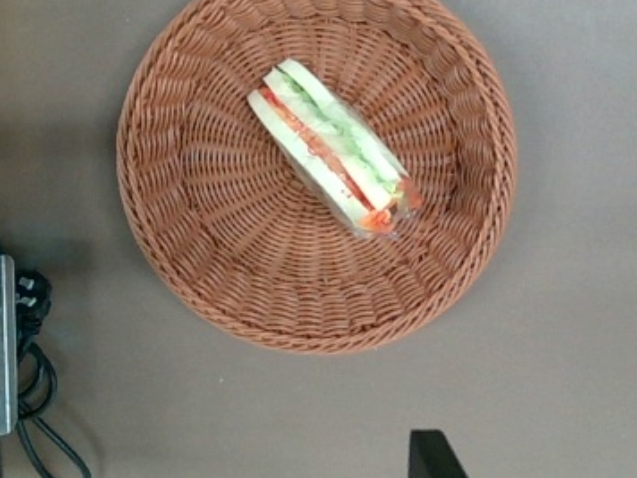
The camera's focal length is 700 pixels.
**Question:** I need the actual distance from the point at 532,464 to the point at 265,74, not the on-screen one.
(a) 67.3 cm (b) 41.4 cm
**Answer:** b

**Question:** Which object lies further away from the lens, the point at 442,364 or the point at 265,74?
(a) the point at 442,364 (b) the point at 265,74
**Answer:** a

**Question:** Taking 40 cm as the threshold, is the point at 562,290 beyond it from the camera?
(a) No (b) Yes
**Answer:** b

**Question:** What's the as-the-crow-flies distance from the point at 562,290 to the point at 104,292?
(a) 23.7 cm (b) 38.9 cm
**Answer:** b

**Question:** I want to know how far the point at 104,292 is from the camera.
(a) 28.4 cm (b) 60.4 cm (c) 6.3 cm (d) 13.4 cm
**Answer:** b

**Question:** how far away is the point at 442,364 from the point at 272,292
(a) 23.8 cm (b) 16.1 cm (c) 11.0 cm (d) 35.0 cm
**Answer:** b

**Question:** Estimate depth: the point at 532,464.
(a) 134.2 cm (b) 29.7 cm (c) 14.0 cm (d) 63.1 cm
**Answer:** d

